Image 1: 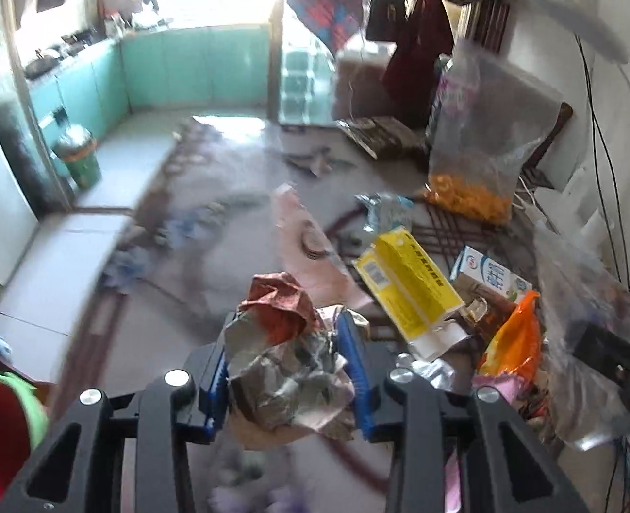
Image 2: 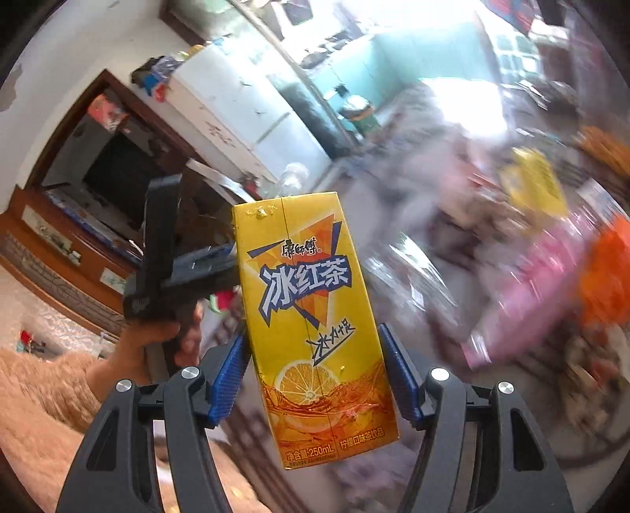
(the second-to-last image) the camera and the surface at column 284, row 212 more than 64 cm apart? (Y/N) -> N.
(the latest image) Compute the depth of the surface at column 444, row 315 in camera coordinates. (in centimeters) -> 21.8 cm.
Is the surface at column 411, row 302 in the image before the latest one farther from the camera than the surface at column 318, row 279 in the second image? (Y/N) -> Y.
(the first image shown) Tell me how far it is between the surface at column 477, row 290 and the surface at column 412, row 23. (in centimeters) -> 83.1 cm.
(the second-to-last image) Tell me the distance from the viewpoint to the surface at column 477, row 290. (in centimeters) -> 30.7 cm.
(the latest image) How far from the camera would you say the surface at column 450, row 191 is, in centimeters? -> 26.0 cm.
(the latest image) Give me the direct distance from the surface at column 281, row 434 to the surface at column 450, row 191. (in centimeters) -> 30.3 cm.
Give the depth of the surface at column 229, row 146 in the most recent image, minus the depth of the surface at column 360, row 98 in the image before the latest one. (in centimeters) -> 67.4 cm.
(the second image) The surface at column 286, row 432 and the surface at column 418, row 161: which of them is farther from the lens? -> The surface at column 418, row 161.
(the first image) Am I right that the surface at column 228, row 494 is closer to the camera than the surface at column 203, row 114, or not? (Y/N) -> Y.
